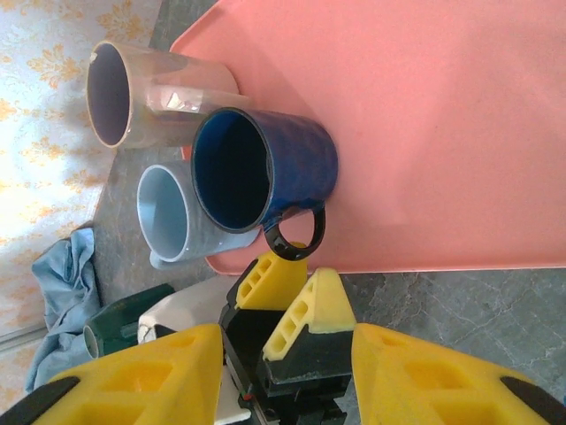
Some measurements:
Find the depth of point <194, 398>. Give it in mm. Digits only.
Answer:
67
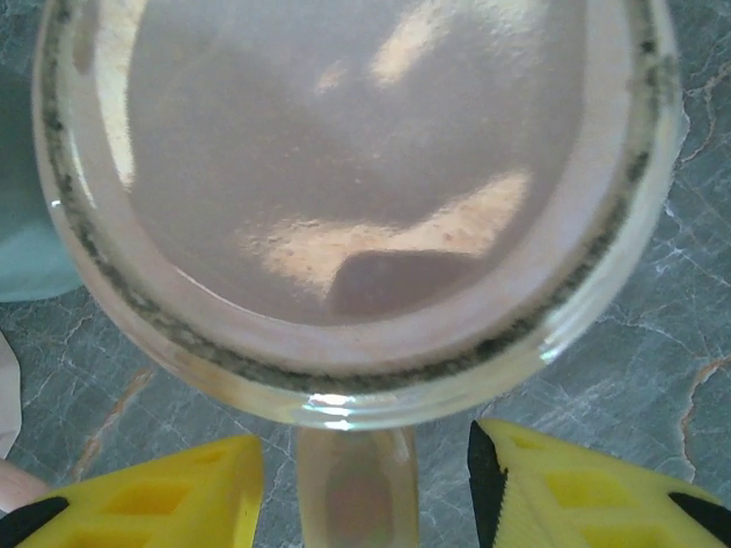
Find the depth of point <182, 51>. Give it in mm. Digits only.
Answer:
56
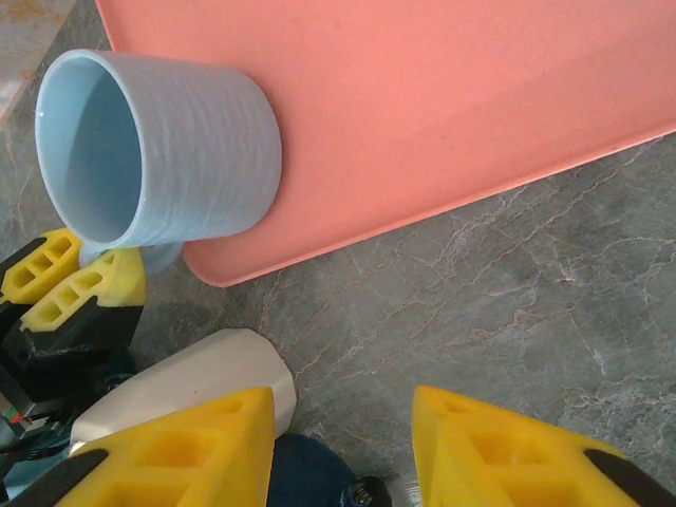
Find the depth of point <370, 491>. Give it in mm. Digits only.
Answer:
228
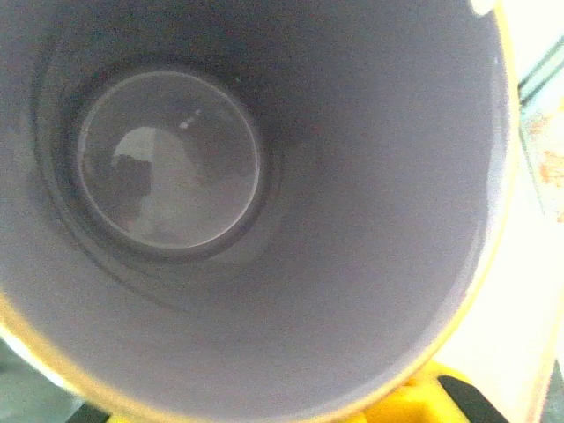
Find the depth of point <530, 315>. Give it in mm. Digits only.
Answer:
371
